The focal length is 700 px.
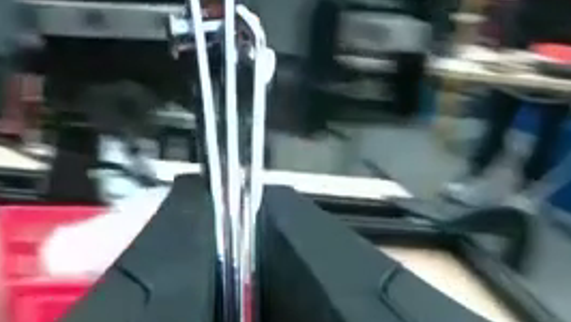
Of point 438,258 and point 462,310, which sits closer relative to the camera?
point 462,310

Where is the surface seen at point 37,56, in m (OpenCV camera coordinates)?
(-0.071, -0.029, 0.188)

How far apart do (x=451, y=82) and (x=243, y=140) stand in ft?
7.455

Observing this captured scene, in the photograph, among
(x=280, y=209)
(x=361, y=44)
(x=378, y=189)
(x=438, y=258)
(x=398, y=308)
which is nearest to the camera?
(x=398, y=308)

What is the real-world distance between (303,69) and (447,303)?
0.399ft

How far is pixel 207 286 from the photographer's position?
0.072m

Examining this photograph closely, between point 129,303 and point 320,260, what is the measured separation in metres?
0.023

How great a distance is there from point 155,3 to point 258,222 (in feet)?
0.380

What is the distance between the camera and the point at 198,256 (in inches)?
3.05

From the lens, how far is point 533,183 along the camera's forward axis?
11.258 ft

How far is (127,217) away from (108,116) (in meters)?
0.271

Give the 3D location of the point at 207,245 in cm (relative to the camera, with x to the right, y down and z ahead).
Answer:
(-0.9, 1.0, 8.2)

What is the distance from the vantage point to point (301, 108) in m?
0.190

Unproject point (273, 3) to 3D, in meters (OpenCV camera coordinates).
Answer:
(-0.003, -0.038, 0.168)

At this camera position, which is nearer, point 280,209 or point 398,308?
point 398,308

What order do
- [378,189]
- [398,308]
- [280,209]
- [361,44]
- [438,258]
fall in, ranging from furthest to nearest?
[378,189]
[438,258]
[361,44]
[280,209]
[398,308]

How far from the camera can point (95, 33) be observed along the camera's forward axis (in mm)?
185

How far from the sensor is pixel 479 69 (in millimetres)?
2364

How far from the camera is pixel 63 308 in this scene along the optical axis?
1.287 ft

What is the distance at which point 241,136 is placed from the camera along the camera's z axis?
99 mm

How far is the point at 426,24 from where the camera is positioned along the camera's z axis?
209 mm

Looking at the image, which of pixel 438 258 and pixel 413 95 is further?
pixel 438 258

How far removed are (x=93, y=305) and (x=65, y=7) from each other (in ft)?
0.442
